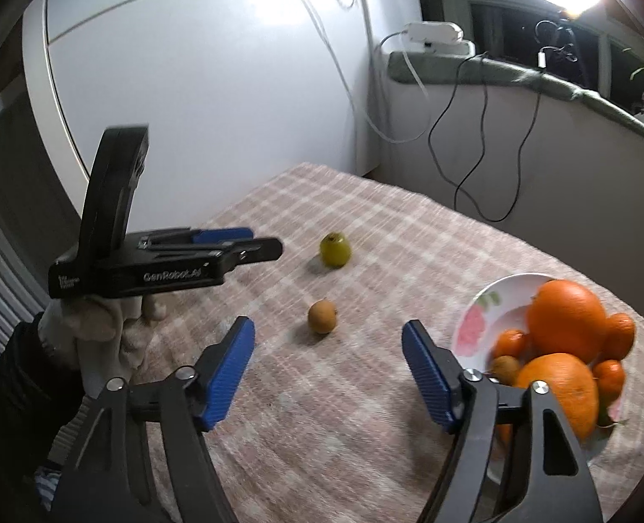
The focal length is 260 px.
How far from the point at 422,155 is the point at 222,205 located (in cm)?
45.6

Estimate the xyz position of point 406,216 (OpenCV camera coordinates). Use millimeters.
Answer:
(104, -55, 305)

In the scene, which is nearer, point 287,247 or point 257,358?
point 257,358

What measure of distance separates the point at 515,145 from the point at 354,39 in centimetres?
41.4

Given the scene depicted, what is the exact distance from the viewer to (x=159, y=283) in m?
0.121

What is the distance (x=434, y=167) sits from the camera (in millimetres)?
537

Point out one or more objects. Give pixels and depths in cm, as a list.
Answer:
- white bowl (483, 308): 16.9 cm
- brown kiwi (323, 315): 20.4 cm

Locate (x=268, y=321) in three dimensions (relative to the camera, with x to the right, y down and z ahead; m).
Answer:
(-0.050, 0.055, 0.232)

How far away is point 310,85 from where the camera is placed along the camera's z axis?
1.379 feet

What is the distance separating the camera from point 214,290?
27.0 cm

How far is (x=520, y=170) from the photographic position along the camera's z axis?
1.282ft

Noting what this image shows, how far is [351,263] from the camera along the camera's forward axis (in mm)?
268

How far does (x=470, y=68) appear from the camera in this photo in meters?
0.333

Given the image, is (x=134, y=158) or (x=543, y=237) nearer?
(x=134, y=158)

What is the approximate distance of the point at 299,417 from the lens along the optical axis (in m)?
0.164

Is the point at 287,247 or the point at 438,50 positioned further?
the point at 438,50

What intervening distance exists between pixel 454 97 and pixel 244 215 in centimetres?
46.3

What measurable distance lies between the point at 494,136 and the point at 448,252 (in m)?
0.340
